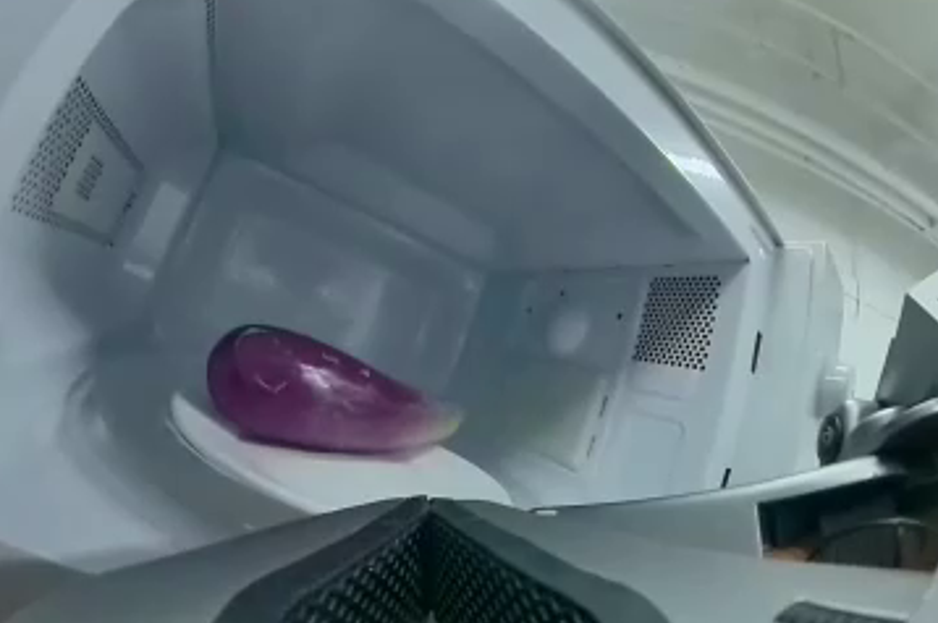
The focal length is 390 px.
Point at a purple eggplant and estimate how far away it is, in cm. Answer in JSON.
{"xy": [313, 393], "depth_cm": 14.4}
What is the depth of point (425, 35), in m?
0.122
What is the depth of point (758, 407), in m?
0.179
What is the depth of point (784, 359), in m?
0.177
